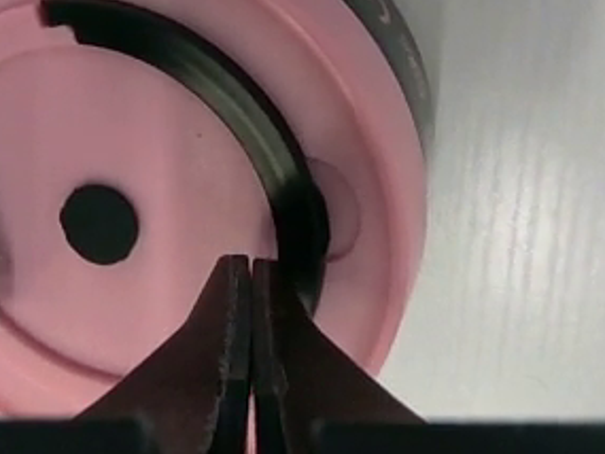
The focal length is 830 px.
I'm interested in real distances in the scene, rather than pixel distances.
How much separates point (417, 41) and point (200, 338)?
0.122 meters

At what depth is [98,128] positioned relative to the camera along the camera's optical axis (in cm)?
15.1

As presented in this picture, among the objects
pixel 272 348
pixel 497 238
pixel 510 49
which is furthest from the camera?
pixel 497 238

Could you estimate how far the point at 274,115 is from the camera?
0.453ft

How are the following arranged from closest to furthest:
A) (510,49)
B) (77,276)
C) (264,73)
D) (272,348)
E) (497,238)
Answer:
(272,348) < (264,73) < (77,276) < (510,49) < (497,238)

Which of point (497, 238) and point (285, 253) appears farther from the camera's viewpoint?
point (497, 238)

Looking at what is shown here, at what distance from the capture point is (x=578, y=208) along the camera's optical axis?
0.212 metres

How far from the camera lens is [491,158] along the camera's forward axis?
0.693ft

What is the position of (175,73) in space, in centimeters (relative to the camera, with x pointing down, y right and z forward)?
(-2.6, -2.2, 13.8)

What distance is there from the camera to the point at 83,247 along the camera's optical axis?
162 mm

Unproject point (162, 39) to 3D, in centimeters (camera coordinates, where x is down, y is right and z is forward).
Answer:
(-3.1, -2.3, 13.7)

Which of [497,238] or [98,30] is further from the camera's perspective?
[497,238]

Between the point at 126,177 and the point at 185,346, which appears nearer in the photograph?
the point at 185,346

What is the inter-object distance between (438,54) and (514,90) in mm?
20

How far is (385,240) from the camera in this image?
5.71 inches

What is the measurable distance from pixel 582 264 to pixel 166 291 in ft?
0.370

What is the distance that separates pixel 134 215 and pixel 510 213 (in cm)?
10.4

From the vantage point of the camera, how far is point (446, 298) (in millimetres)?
232

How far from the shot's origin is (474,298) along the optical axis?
0.230 metres

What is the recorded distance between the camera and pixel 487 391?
242mm

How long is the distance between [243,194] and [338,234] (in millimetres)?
18

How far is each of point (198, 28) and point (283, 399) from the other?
74 mm

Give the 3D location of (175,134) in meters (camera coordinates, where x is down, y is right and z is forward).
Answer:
(-0.017, -0.023, 0.147)
